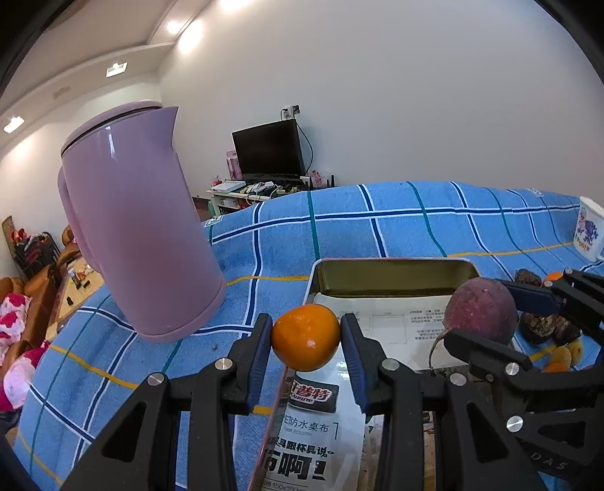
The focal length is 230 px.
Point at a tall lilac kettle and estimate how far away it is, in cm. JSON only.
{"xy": [133, 217], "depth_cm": 15.0}
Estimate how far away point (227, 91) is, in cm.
181.7
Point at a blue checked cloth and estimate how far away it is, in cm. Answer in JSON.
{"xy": [273, 241], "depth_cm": 29.3}
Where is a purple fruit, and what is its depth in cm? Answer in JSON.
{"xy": [481, 307], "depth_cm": 9.5}
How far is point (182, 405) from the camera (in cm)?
6.2
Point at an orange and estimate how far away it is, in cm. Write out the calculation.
Pixel: (305, 338)
Opposite edges: (273, 349), (339, 327)
Size in the image = √((339 - 273)² + (349 - 327)²) = 70 px
Real size ≈ 3.4 cm
Depth = focal length × real size / size in the image = 230 × 3.4 / 70 = 11.2 cm
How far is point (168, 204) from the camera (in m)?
0.174
